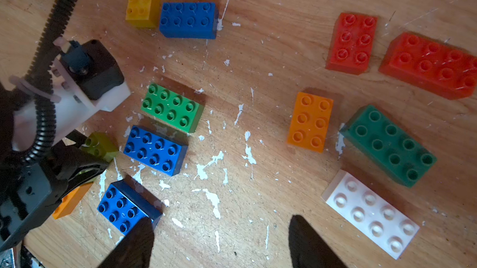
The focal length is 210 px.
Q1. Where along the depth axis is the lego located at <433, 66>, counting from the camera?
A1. about 18 cm

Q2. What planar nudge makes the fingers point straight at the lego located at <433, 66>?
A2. 18 cm right and 4 cm up

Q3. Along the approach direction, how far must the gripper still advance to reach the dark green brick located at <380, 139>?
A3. about 9 cm

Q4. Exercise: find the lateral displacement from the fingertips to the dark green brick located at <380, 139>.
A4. 13 cm right

